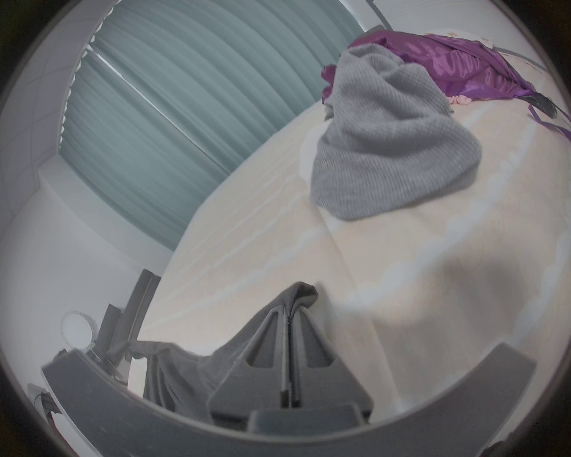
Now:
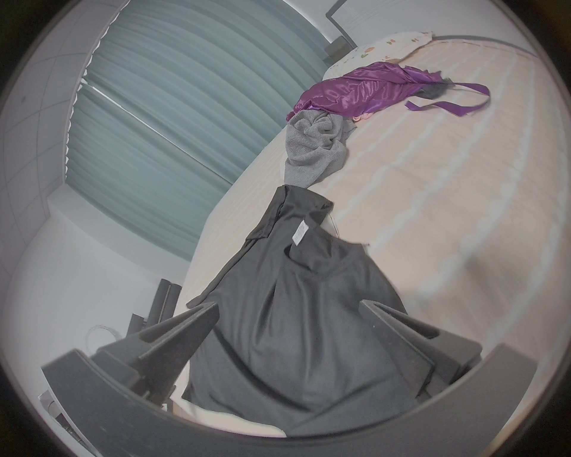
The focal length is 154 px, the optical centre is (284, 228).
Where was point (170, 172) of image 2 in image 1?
[162, 152]
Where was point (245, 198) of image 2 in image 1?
[235, 197]
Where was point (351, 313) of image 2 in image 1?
out of view
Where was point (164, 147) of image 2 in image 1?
[158, 123]
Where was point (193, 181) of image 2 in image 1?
[185, 165]
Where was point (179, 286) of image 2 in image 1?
[162, 279]
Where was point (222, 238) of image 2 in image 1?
[197, 251]
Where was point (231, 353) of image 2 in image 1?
out of view
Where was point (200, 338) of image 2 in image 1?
on the gripper
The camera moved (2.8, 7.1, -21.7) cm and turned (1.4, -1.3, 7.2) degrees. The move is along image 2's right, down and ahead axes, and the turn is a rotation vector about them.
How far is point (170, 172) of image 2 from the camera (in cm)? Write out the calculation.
Same point in image 1: (162, 152)
Lens distortion: too large to triangulate
Depth ~ 139.1 cm
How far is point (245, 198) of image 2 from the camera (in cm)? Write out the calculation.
Same point in image 1: (235, 197)
Lens distortion: small
Without the rotation = (235, 197) rotated by (-1.4, 1.3, -7.2) degrees = (236, 207)
Shift in x = 236 - 245 = -9 px, too small to triangulate
Depth ~ 68.6 cm
